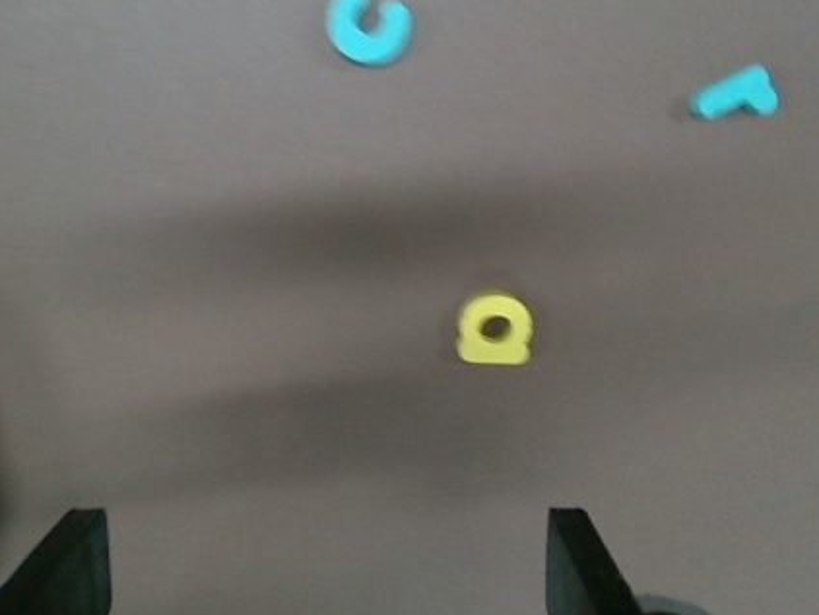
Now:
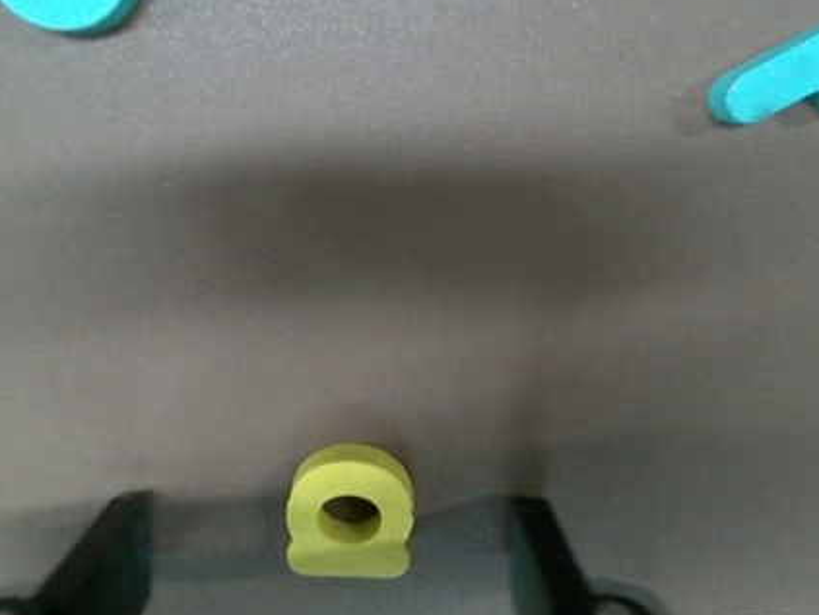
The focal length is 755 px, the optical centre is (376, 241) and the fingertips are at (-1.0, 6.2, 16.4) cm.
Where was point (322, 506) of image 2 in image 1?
[480, 321]
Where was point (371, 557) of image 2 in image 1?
[508, 352]
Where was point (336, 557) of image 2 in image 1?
[488, 351]
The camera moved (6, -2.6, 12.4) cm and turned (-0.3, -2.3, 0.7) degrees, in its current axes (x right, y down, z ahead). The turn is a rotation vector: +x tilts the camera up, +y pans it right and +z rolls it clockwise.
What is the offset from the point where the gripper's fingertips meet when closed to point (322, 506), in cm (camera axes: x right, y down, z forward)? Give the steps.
Match in image 1: (480, 321)
Lens distortion: small
Corrected for the turn = (480, 321) rotated by (0.3, 2.3, -0.7) degrees = (512, 316)
Shift in x = 512 - 322 = 190 px
Pixels from centre = 512 - 376 = 136 px
Depth = (focal length * move right - pixels from centre * move ahead) / shift = (755 * 6 - 136 * 12.4) / 190 = (4530 - 1686.4) / 190 = 2843.6 / 190 = 15.0 cm
Right of the camera = (x - centre x) * depth / focal length = (322 - 376) * 15.0 / 755 = -1.1 cm
Down from the camera = (y - centre y) * depth / focal length = (506 - 241) * 15.0 / 755 = 5.3 cm
Offset = (right, down, depth) - fingertips = (-1.1, 5.3, 15.0) - (-1.0, 6.2, 16.4) = (-0.1, -0.9, -1.4) cm
Between the fingers? maybe
